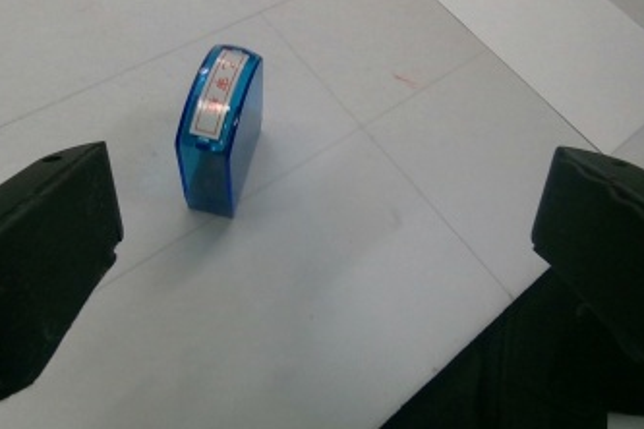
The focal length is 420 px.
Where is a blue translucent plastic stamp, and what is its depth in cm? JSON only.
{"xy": [219, 126], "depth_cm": 13.9}
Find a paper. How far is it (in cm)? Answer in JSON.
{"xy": [598, 66], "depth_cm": 25.0}
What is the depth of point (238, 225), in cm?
18.3
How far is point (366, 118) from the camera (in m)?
0.215
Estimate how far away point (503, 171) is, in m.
0.212
